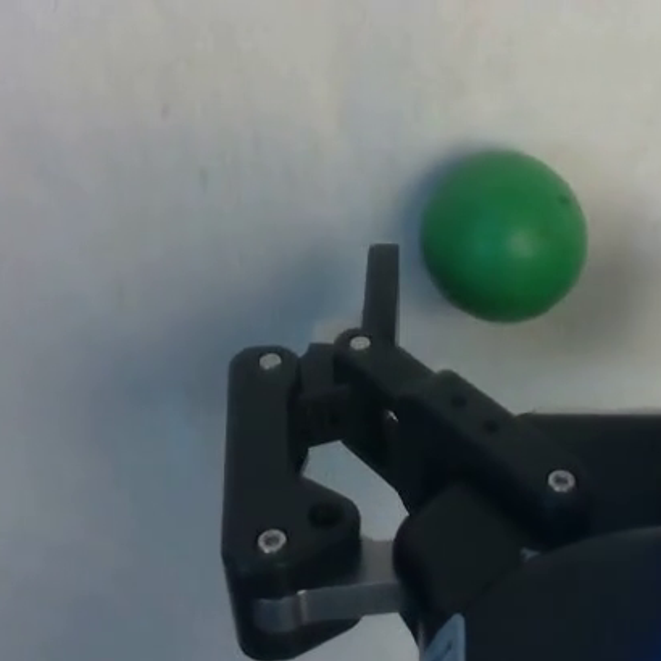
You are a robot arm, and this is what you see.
need width of the green ball located at (502, 224)
Measure in meters. Answer in a sentence.
Answer:
The green ball located at (502, 224) measures 0.041 meters across.
From this vantage point, how far off is the green ball located at (502, 224)? Measure in meters. Answer in a sentence.
Answer:
The depth of the green ball located at (502, 224) is 0.237 meters.
